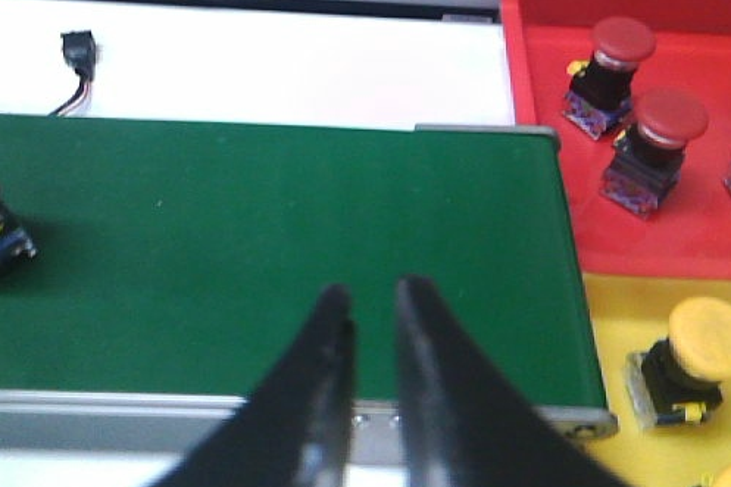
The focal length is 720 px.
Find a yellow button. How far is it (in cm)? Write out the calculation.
Location: (714, 339)
Endpoints: (714, 297), (714, 381)
Size in the image = 381 − 297 = 84 px
Actual size ≈ 3.7 cm
Depth = focal length × actual size ÷ size in the image = 720 × 3.7 ÷ 84 = 31.7 cm
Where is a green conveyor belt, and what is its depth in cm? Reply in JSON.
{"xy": [190, 237], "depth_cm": 33.9}
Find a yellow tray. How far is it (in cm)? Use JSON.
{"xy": [664, 461], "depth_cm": 34.4}
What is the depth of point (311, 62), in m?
0.518
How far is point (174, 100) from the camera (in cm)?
48.8
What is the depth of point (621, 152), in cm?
42.0
